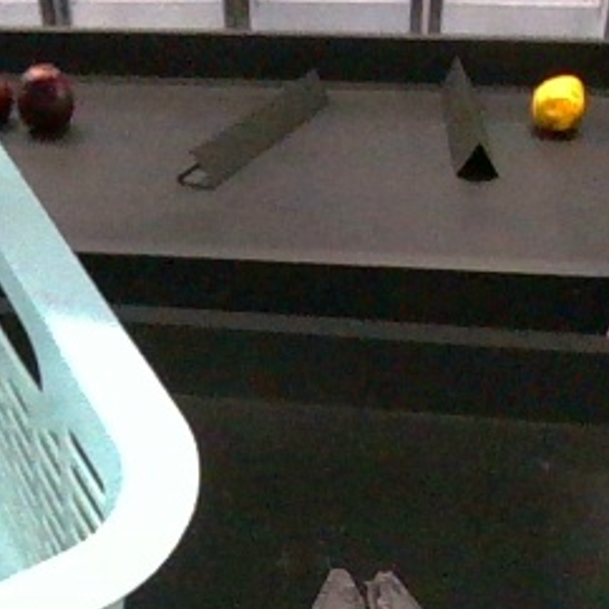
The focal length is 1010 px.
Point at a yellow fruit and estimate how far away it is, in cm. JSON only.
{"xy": [557, 104], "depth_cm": 124.7}
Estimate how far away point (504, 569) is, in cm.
66.3
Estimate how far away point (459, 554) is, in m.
0.674
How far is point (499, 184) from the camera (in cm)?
113.5
